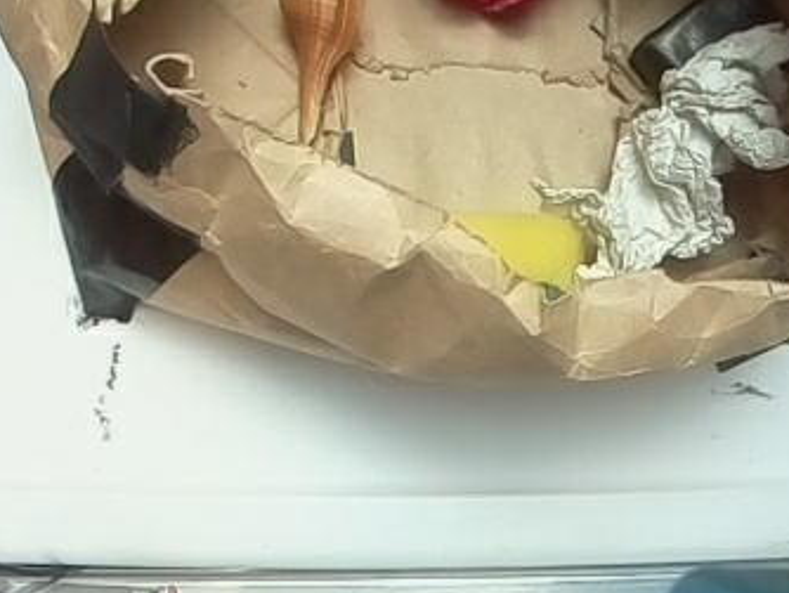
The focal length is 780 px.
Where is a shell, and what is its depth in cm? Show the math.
Location: (322, 12)
Edge pixels: (287, 33), (357, 26)
Apparent span = √((357 - 287)² + (33 - 26)²) = 70 px
Actual span ≈ 2.6 cm
Distance from the camera = focal length · actual span / apparent span = 780 · 2.6 / 70 = 29.0 cm
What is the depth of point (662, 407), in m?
0.29
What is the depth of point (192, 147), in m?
0.18
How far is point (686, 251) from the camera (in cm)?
27.0
